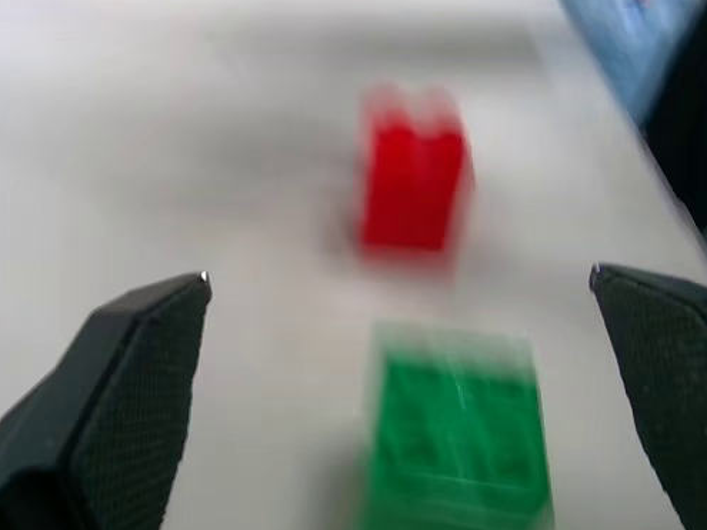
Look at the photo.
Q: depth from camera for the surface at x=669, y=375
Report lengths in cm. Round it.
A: 8
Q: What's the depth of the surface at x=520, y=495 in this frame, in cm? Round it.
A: 10
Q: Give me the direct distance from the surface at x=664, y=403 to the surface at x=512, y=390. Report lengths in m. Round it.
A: 0.03
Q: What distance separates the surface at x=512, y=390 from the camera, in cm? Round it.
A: 11
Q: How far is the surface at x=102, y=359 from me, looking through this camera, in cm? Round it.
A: 7
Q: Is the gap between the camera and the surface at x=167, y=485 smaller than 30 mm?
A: no
